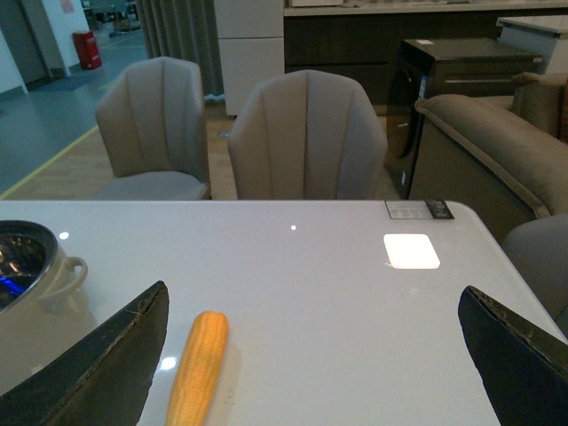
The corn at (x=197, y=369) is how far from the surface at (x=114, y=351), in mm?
365mm.

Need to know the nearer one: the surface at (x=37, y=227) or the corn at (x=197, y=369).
The corn at (x=197, y=369).

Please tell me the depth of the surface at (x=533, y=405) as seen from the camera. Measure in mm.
74mm.

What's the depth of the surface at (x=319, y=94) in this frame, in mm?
1013mm.

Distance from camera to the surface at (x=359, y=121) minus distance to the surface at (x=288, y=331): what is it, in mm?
467mm.

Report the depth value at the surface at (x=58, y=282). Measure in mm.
419mm.

